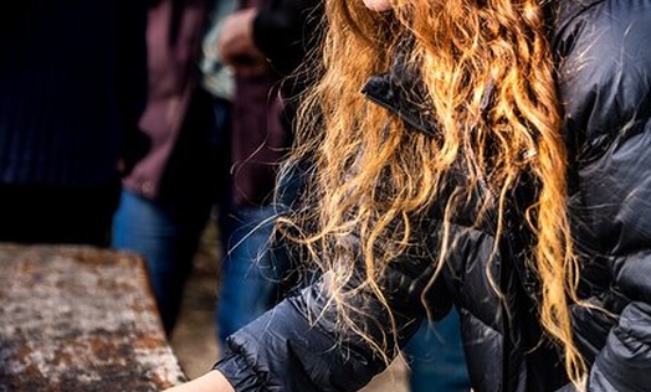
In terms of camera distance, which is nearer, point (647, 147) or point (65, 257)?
point (647, 147)

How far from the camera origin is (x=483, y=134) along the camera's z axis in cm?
177

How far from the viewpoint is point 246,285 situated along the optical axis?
12.6 ft

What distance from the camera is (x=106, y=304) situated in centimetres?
290

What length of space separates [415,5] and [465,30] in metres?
0.06

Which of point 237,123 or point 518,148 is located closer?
point 518,148

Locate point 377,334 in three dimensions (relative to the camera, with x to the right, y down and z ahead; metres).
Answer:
(0.07, 0.18, 2.10)

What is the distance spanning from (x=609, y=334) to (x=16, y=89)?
170 cm

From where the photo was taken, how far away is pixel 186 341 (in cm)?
553

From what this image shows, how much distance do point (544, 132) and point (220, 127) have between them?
2.29m

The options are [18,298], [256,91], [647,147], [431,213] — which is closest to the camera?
[647,147]

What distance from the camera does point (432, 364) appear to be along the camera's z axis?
11.0 ft

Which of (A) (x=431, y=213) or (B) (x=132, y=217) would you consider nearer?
(A) (x=431, y=213)

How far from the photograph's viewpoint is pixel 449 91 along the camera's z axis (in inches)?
69.7

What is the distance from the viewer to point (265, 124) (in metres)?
3.71

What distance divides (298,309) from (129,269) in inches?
43.2

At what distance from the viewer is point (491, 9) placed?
173cm

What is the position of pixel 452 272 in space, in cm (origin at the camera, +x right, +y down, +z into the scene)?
(16, 9, 196)

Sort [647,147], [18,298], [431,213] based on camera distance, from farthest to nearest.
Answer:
[18,298] > [431,213] > [647,147]

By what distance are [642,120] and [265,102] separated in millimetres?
2146

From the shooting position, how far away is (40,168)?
3.15 metres

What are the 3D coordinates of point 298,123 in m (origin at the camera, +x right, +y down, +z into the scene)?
(-0.04, -0.10, 2.23)

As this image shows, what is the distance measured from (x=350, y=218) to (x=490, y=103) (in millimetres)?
363
